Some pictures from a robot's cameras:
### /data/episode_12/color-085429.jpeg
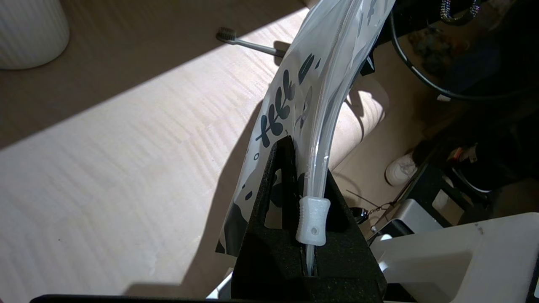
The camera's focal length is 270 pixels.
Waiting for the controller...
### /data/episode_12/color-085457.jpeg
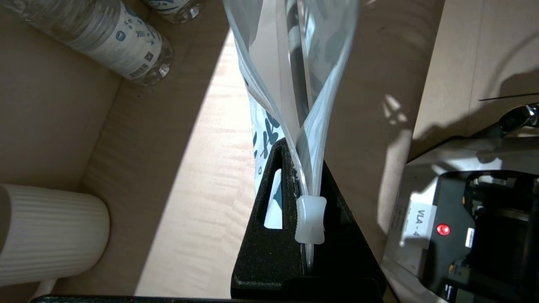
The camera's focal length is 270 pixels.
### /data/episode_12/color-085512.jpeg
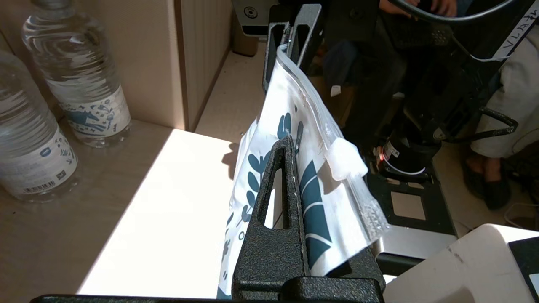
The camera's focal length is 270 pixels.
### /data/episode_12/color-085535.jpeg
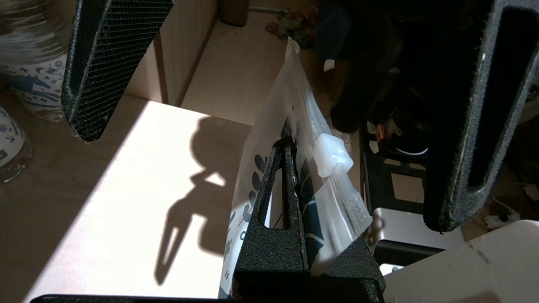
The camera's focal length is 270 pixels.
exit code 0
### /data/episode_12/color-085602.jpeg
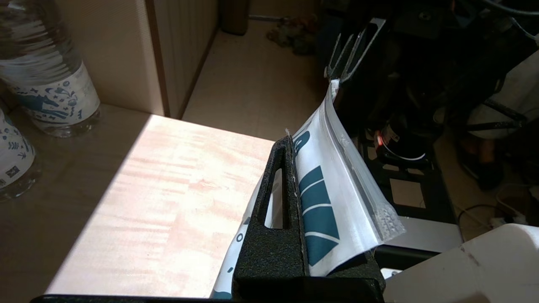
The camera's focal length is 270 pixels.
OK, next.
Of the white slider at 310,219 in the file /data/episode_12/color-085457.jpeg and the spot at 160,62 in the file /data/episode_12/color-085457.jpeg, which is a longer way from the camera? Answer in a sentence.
Comparing the white slider at 310,219 in the file /data/episode_12/color-085457.jpeg with the spot at 160,62 in the file /data/episode_12/color-085457.jpeg, the object at greater depth is the spot at 160,62 in the file /data/episode_12/color-085457.jpeg.

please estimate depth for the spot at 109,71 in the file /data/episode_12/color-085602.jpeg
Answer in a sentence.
The spot at 109,71 in the file /data/episode_12/color-085602.jpeg appears at a camera distance of 31cm.

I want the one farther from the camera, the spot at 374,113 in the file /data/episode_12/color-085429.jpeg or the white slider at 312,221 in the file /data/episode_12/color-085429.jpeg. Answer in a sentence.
Comparing the spot at 374,113 in the file /data/episode_12/color-085429.jpeg with the white slider at 312,221 in the file /data/episode_12/color-085429.jpeg, the object at greater depth is the spot at 374,113 in the file /data/episode_12/color-085429.jpeg.

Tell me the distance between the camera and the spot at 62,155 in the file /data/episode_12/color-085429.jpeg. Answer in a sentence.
The spot at 62,155 in the file /data/episode_12/color-085429.jpeg has a depth from the camera of 24cm.

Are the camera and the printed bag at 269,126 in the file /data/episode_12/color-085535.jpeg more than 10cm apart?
yes

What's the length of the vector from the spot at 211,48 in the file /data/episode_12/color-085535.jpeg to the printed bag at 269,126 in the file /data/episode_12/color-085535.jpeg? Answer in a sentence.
Measured in 3D, the distance from the spot at 211,48 in the file /data/episode_12/color-085535.jpeg to the printed bag at 269,126 in the file /data/episode_12/color-085535.jpeg is 165cm.

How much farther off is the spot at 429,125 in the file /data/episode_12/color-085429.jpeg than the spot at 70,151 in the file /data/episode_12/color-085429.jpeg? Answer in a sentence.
The depth of the spot at 429,125 in the file /data/episode_12/color-085429.jpeg minus the depth of the spot at 70,151 in the file /data/episode_12/color-085429.jpeg comes out to 132cm.

